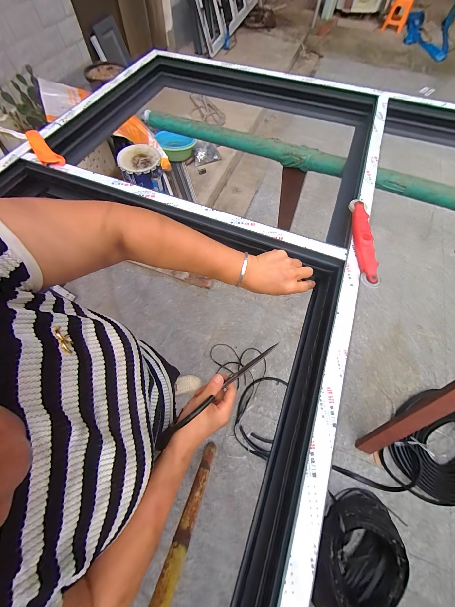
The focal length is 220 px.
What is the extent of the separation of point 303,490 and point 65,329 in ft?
1.054

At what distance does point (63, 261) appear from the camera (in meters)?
0.277

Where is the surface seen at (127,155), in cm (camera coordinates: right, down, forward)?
(-69.9, -102.4, 150.1)

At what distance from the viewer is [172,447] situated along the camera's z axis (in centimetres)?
34.5

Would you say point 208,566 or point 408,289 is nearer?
point 208,566

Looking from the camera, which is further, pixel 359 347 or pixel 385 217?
pixel 385 217

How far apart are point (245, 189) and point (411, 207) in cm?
146.8

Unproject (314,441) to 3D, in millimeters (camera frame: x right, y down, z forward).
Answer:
(104, 167, 276)

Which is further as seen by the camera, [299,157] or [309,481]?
[299,157]

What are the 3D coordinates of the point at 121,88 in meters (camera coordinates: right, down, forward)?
(-0.326, -0.661, 0.661)

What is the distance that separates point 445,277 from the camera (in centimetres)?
182.1

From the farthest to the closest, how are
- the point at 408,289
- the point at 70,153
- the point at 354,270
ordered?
the point at 408,289 → the point at 70,153 → the point at 354,270

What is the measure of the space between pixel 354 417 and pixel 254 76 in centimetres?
169.2

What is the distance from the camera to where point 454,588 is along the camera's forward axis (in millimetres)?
1128

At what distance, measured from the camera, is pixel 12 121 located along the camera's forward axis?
1634mm

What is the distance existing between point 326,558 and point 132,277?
1.911 m

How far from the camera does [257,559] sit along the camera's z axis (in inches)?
10.80

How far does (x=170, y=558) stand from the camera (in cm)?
71.2

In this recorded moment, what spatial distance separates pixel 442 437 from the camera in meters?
1.351

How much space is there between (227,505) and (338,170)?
1585mm

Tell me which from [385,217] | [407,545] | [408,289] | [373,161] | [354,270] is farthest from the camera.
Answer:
[385,217]

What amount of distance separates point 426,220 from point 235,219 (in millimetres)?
2399

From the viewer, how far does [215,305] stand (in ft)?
5.266
